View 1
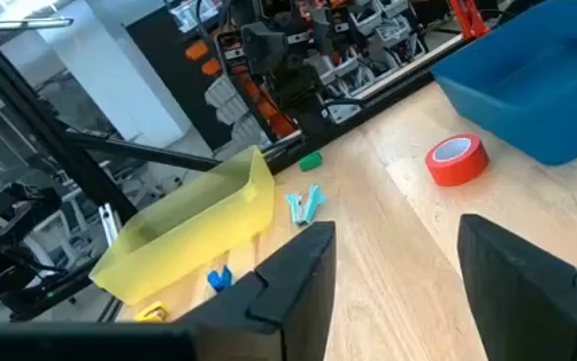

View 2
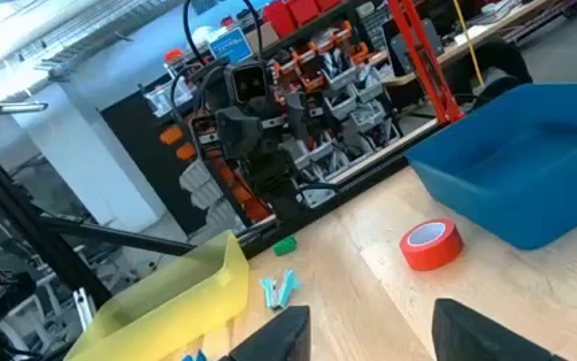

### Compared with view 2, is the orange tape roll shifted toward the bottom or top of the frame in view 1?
top

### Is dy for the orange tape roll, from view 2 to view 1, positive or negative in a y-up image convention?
positive

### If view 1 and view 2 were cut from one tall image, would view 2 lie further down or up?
up

